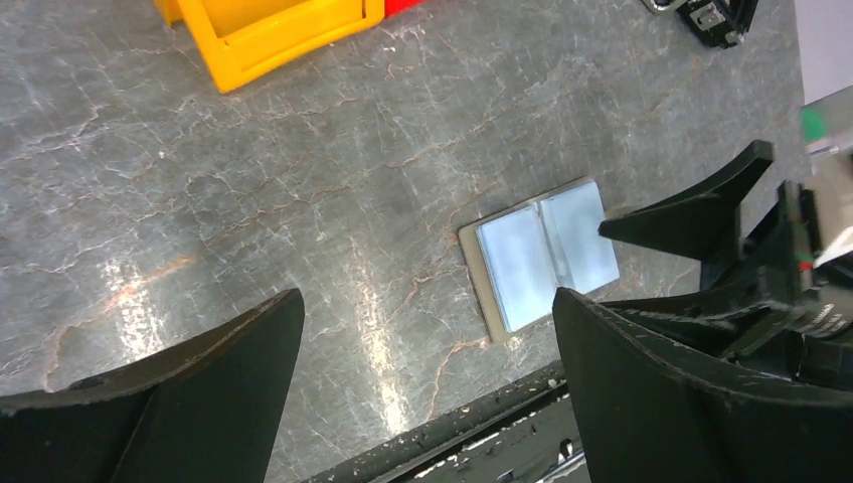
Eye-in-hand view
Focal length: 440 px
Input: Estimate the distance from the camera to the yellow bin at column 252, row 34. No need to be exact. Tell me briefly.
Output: Around 24 centimetres.
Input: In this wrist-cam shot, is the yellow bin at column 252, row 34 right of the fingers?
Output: no
